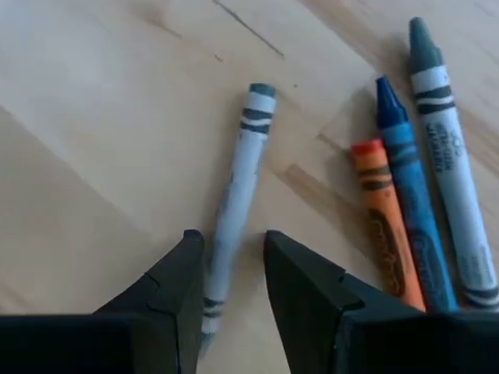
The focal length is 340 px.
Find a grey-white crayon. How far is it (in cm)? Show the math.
Position in the image: (234, 177)
Opposite edges: (201, 342), (265, 84)
Size in the image = √((265 − 201)² + (342 − 84)²) = 266 px
Actual size ≈ 8.9 cm
Depth = focal length × actual size ÷ size in the image = 340 × 8.9 ÷ 266 = 11.4 cm
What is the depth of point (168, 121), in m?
0.11
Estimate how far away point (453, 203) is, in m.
0.10
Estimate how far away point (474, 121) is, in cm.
9.9
